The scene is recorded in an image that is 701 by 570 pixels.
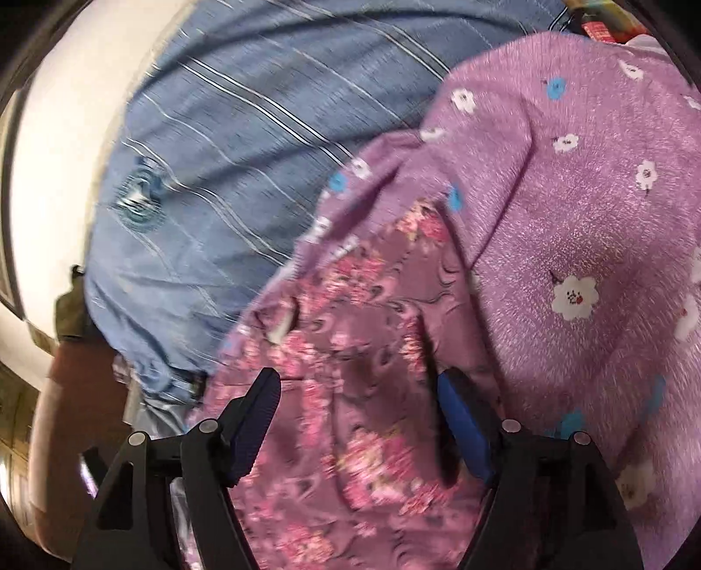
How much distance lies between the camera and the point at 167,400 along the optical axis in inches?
19.17

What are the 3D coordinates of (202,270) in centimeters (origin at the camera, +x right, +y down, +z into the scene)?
(-22.5, -4.3, 35.4)

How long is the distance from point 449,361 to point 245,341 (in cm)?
29.9

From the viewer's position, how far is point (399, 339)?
0.14m

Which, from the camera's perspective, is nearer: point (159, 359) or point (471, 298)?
point (471, 298)

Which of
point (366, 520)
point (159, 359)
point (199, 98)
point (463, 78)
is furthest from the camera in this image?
point (159, 359)

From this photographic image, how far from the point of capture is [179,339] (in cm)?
43.4

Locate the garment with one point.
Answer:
(351, 351)

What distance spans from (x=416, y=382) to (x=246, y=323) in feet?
0.98

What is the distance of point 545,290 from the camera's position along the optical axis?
0.351ft

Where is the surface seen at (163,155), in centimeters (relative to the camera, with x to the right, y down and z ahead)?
(-26.3, -19.8, 26.3)

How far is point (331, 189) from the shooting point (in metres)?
0.26

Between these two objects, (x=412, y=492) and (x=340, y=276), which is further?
(x=340, y=276)

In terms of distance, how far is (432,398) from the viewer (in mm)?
115

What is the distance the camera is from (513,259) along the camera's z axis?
127mm

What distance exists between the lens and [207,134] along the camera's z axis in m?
0.25

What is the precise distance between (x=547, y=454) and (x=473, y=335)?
2.81 inches

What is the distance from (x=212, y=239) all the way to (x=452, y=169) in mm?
311
